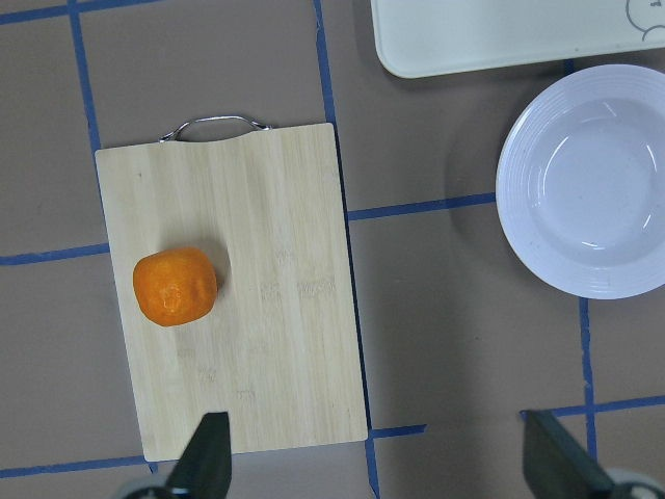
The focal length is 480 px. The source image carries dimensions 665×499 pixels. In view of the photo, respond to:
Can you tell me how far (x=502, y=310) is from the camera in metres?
0.51

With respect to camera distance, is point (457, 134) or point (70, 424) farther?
point (70, 424)

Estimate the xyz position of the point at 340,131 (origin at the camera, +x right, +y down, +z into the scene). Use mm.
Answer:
(3, -118, 483)

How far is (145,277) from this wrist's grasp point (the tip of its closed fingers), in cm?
33.2

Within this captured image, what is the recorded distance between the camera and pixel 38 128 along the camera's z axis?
0.49m

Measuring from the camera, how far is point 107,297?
505 mm

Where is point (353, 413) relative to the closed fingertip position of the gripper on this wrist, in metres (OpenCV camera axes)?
(0.006, 0.114, 0.344)

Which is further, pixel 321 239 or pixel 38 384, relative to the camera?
pixel 38 384

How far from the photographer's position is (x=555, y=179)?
48.1 centimetres

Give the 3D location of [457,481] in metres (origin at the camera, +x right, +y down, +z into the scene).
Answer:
(0.133, 0.257, 0.528)

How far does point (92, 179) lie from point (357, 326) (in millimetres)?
312

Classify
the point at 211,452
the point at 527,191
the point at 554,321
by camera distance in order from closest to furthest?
the point at 211,452 → the point at 527,191 → the point at 554,321

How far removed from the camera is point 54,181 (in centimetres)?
49.2

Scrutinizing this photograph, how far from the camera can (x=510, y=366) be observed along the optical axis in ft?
1.68

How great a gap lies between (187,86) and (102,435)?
1.259 ft

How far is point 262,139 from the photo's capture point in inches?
18.56

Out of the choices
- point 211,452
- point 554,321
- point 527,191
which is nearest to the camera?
point 211,452

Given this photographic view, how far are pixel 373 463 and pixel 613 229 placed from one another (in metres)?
0.35

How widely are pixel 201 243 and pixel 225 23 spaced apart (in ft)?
0.72

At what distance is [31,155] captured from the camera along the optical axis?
1.604ft

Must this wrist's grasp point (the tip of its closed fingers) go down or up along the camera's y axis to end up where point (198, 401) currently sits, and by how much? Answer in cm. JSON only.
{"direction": "down", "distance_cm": 10.2}

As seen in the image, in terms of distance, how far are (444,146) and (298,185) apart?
15.2 centimetres

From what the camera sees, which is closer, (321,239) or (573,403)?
(321,239)

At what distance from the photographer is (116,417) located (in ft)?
1.71

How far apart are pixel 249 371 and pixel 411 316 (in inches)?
7.03

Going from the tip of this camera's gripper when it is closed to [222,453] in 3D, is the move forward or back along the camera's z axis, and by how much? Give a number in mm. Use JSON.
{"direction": "back", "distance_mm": 21}

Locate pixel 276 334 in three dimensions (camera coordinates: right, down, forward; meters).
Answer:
(-0.062, 0.088, 0.495)
